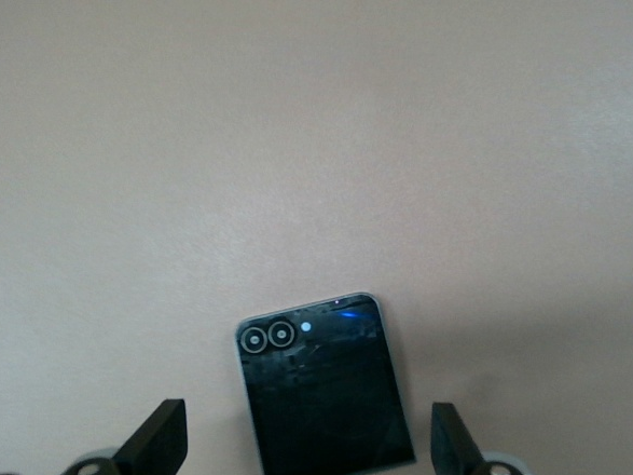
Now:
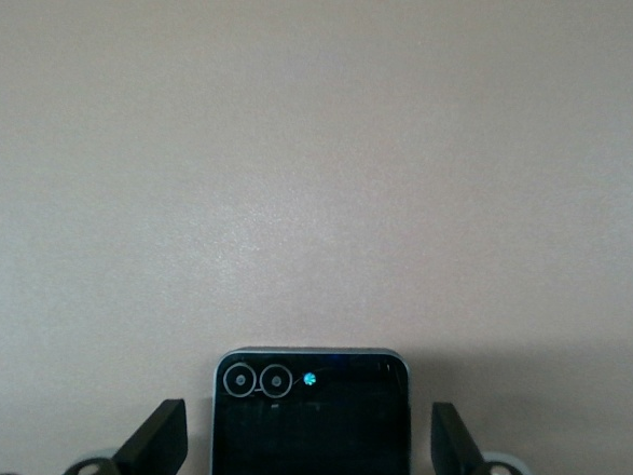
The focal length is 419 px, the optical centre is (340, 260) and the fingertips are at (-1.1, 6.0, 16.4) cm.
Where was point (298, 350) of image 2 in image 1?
[292, 308]
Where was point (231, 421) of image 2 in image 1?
[255, 372]
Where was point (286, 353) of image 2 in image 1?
[284, 312]
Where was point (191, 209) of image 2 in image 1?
[184, 222]
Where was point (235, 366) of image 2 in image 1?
[248, 331]
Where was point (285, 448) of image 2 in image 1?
[300, 384]
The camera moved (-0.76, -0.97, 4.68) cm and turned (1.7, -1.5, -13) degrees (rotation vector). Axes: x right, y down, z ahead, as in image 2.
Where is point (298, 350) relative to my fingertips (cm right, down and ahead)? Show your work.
Match in image 1: (292, 308)
Lens distortion: small
Corrected for the turn = (292, 308) rotated by (-1.7, 1.5, 13) degrees = (292, 310)
Parallax in y = 310 - 350 = -40 px
Pixels from centre = 310 - 260 = 50 px
Depth = (focal length · move down - pixels from centre · move ahead) / parallax = (419 · (-0.97) - 50 · 4.68) / (-40) = (-406.43 - 234) / (-40) = -640.43 / (-40) = 16.0 cm
Right of the camera = (x - centre x) · depth / focal length = (298 - 340) · 16.0 / 419 = -1.6 cm
Down from the camera = (y - centre y) · depth / focal length = (350 - 260) · 16.0 / 419 = 3.4 cm
Offset = (right, down, depth) - fingertips = (-1.6, 3.4, 16.0) - (-1.1, 6.0, 16.4) = (-0.5, -2.6, -0.4) cm
Would closing now pinch that exact spot? no
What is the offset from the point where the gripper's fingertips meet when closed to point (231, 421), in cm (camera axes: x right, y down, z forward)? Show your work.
Match in image 1: (255, 372)
Lens distortion: small
Corrected for the turn = (255, 372) rotated by (-1.7, 1.5, 13) degrees = (241, 364)
Parallax in y = 364 - 421 = -57 px
Pixels from centre = 364 - 260 = 104 px
Depth = (focal length · move down - pixels from centre · move ahead) / parallax = (419 · (-0.97) - 104 · 4.68) / (-57) = (-406.43 - 486.72) / (-57) = -893.15 / (-57) = 15.7 cm
Right of the camera = (x - centre x) · depth / focal length = (231 - 340) · 15.7 / 419 = -4.1 cm
Down from the camera = (y - centre y) · depth / focal length = (421 - 260) · 15.7 / 419 = 6.0 cm
Offset = (right, down, depth) - fingertips = (-4.1, 6.0, 15.7) - (-1.1, 6.0, 16.4) = (-3.0, 0.0, -0.7) cm
Would closing now pinch that exact spot? maybe
